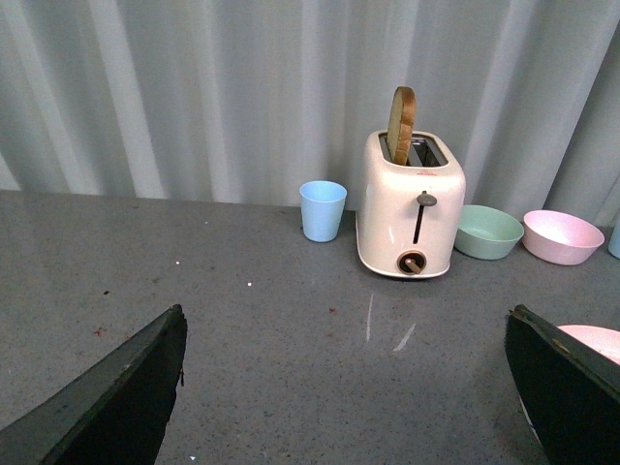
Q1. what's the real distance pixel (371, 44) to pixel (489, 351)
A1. 48.9 cm

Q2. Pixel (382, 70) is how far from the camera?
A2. 63.2 cm

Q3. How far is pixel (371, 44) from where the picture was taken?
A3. 61.8 cm

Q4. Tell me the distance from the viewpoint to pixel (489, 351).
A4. 46.4 cm

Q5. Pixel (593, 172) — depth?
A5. 67.6 cm

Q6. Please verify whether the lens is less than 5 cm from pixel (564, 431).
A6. Nope

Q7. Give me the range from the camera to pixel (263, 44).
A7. 62.3 cm

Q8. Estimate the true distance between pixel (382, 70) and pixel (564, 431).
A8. 64.0 cm

